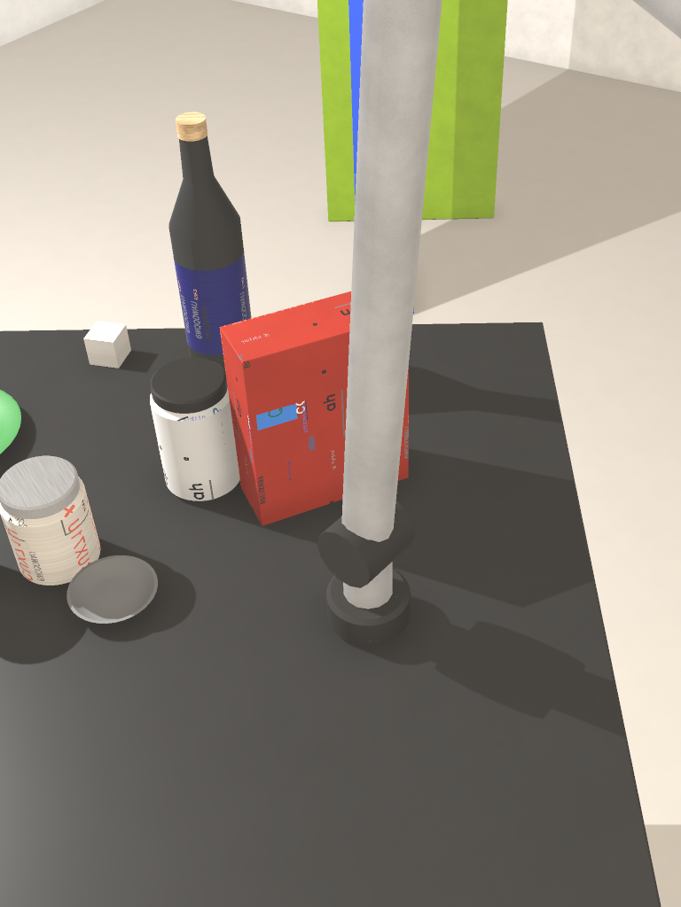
- nearer the camera? the jar at (194, 429) or the cube at (107, 344)
- the jar
- When you look at this picture and think about how far things are from the camera, which would you say is nearer, the bottle at (206, 246) or the spot at (23, 536)?
- the spot at (23, 536)
- 140 centimetres — is the spot at (211, 613) closer than that to the camera?
- yep
- In three-dimensional space, how far apart are the cube at (107, 344) and the box at (293, 406) (cm)? Round it.
- 36 centimetres
- Find the distance between the spot at (206, 327) and the camera. Measure in cm. Round it.
- 118 centimetres
- Is the box at (293, 406) less than 43 centimetres out from the lens?
- nope
- The spot at (341, 155) vs the spot at (88, 684): is the first one farther from the camera?
- yep
